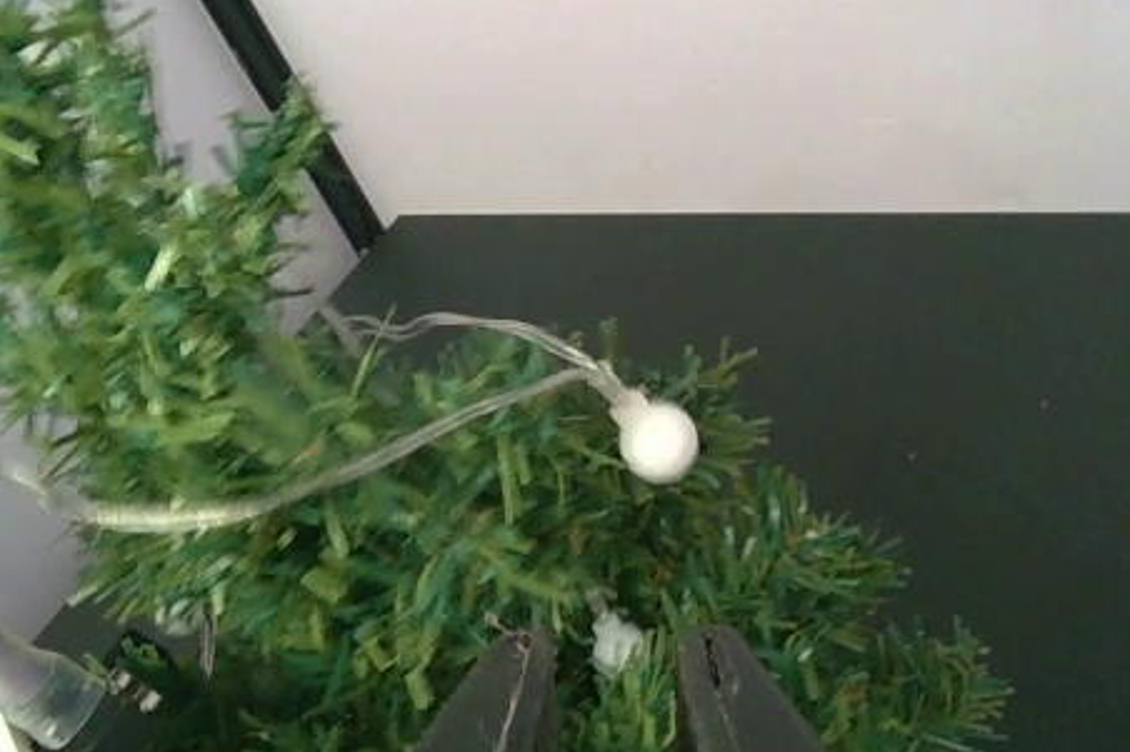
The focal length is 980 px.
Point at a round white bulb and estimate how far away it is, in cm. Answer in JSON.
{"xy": [656, 428], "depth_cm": 19.4}
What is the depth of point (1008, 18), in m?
0.605
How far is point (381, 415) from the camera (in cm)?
17.4
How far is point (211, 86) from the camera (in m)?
0.895
